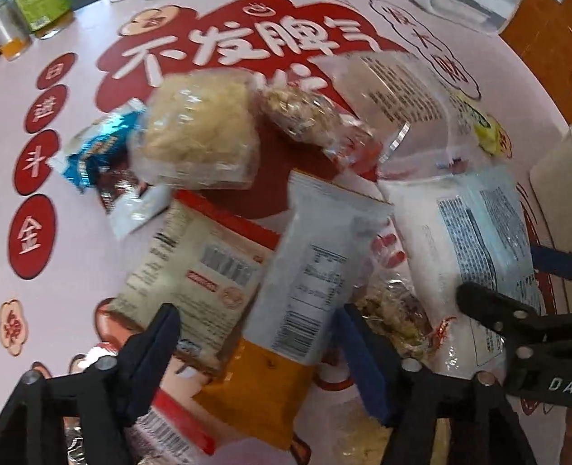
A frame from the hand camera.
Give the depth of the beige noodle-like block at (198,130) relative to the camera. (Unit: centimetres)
Approx. 11.8 centimetres.
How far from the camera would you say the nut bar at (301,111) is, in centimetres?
Approx. 14.9 centimetres.
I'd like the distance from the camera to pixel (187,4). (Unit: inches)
Approx. 9.0 inches.
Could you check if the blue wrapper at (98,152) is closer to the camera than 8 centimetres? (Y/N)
N.
